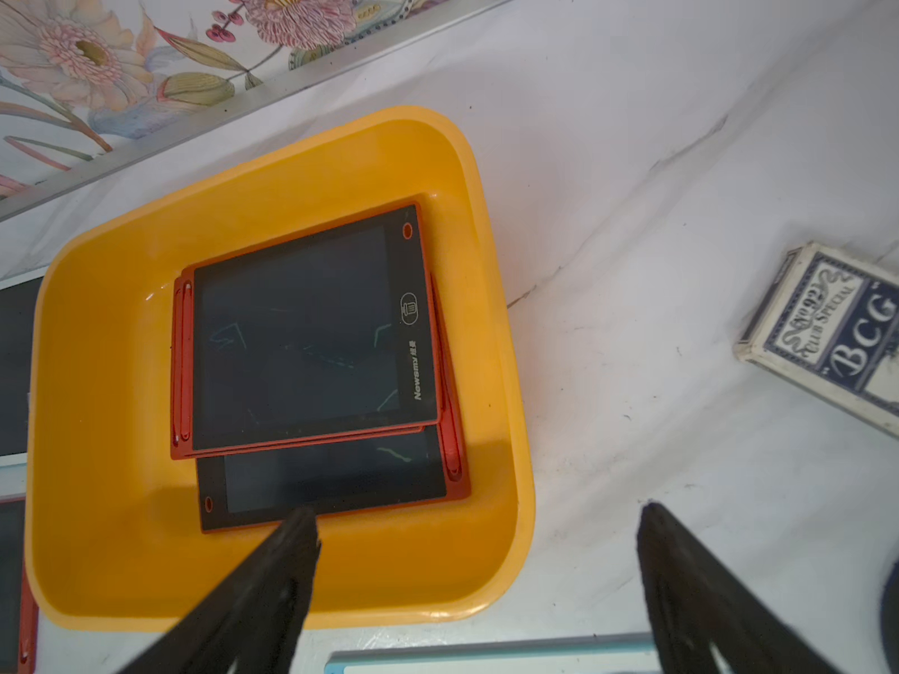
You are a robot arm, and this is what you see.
Operator: Which way must the top writing tablet move to reach the card deck, left or right?
Robot: right
Operator: Along the camera's depth axis, is the card deck closer or farther than the top writing tablet?
Robot: closer
